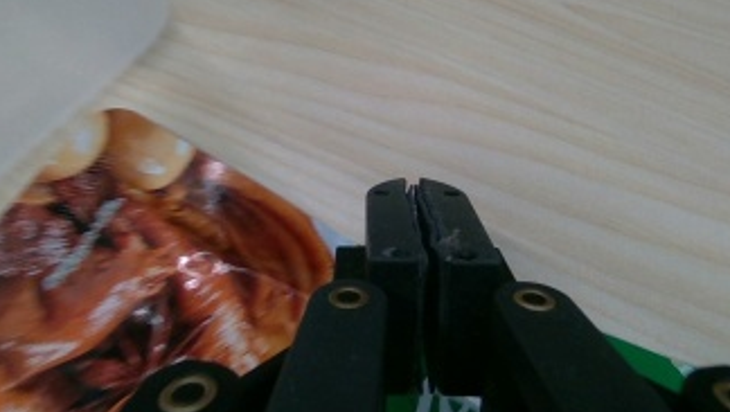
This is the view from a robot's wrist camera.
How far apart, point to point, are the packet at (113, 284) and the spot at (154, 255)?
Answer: 1.2 centimeters
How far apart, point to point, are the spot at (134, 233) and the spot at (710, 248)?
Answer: 15.9 centimeters
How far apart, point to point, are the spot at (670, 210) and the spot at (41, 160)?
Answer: 18.5 centimeters
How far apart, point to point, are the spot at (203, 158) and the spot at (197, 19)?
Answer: 6.3 centimeters
